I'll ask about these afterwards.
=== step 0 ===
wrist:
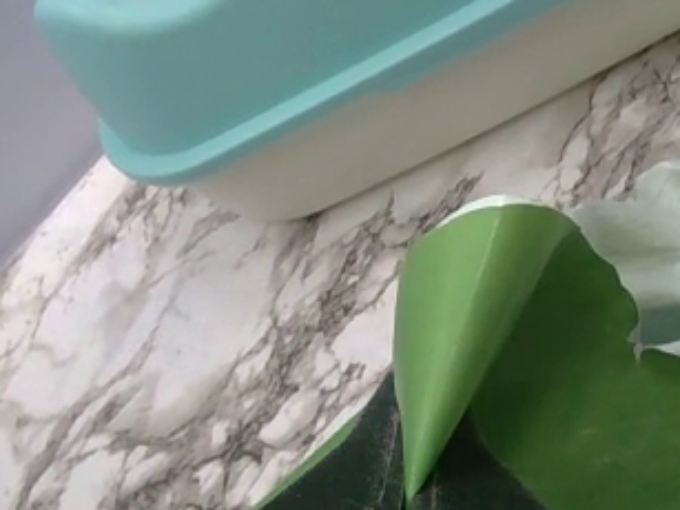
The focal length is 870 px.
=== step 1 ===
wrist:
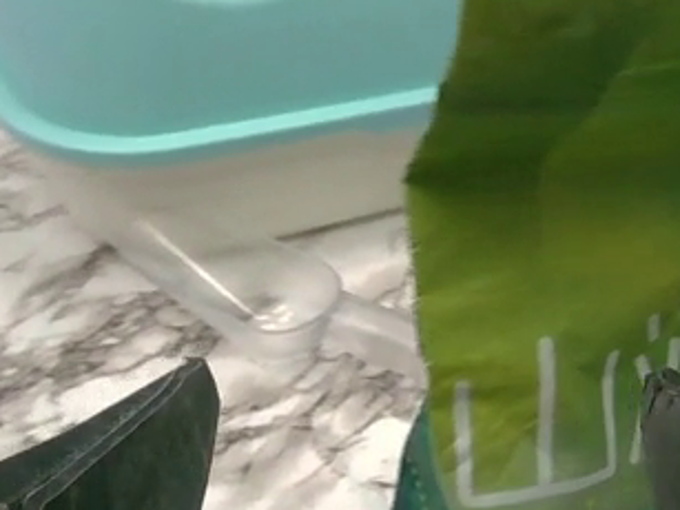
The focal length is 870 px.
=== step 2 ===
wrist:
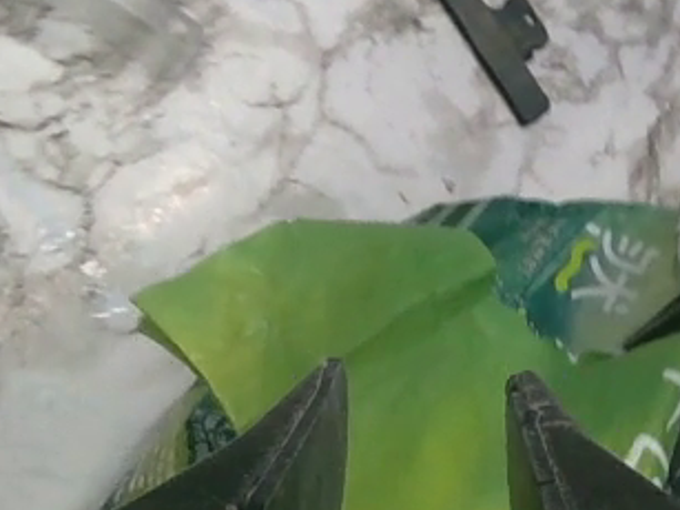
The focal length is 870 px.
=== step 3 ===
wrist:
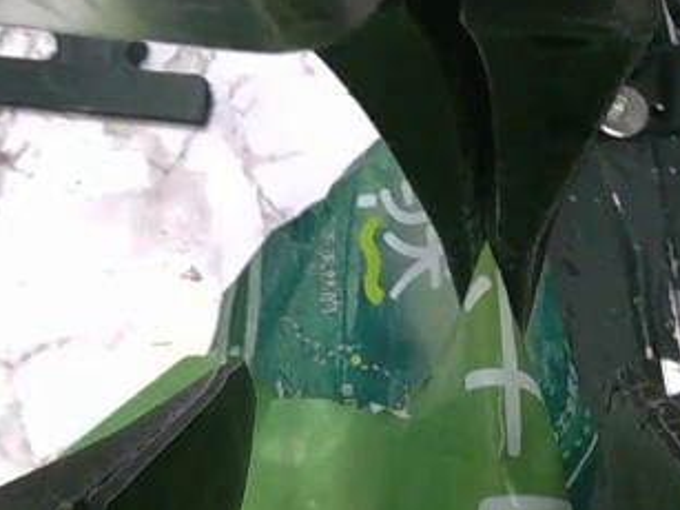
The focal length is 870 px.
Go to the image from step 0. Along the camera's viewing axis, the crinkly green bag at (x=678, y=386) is 0.15 m out.
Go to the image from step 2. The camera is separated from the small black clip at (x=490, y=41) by 0.50 m.
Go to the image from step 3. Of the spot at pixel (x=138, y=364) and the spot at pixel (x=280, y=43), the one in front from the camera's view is the spot at pixel (x=280, y=43).
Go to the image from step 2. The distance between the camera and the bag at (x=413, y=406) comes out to 0.23 m.
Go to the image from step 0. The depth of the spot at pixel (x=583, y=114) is 0.46 m.
